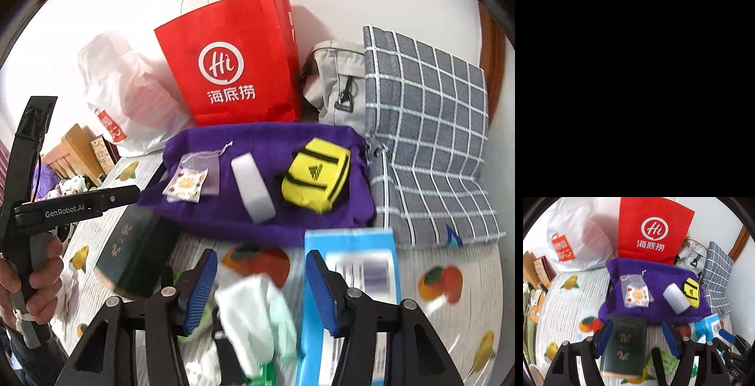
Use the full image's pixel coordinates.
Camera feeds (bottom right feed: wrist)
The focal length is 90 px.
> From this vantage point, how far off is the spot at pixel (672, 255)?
296 millimeters
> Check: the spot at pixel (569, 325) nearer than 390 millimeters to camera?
yes
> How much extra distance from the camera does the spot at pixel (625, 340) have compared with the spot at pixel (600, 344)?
71 millimeters
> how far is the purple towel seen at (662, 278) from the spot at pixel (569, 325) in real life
341 millimeters
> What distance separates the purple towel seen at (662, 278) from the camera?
315 millimeters
